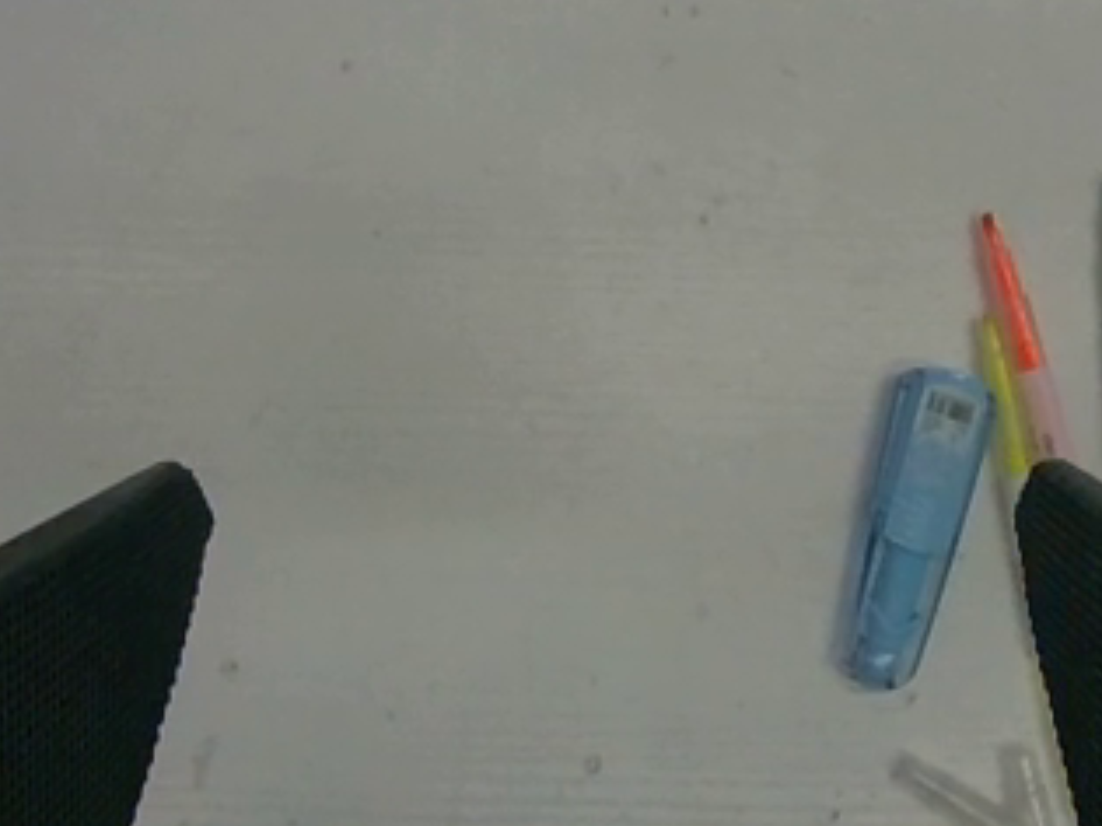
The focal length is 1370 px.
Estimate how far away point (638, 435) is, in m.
0.357
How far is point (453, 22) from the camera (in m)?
0.361
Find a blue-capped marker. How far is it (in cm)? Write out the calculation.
Position in the image: (939, 407)
Opposite edges: (880, 687), (950, 369)
Size in the image = √((950 - 880)² + (687 - 369)²) = 326 px
Actual size ≈ 8.5 cm
Depth = focal length · actual size / size in the image = 1370 · 8.5 / 326 = 35.7 cm
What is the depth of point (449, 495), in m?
0.346
